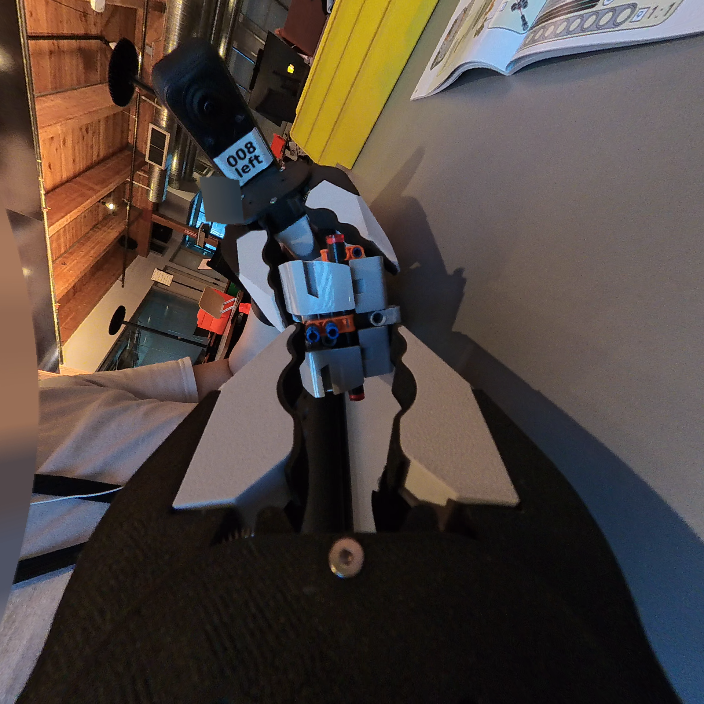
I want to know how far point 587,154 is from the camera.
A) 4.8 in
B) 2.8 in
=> A
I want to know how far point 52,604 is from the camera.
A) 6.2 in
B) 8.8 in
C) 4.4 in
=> B
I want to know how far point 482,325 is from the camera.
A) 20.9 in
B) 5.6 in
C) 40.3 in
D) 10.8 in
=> B
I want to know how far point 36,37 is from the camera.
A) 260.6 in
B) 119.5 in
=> B
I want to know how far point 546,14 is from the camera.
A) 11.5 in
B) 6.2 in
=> B
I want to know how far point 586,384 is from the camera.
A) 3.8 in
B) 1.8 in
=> A
